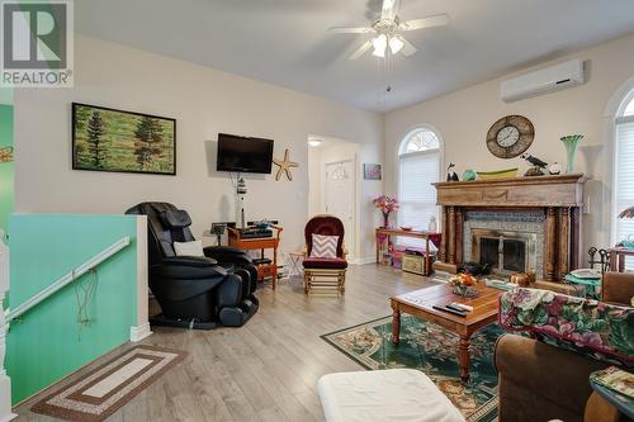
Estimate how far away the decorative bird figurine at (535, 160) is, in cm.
390.0
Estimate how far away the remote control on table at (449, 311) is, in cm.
224.8
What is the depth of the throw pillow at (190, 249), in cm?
329.9
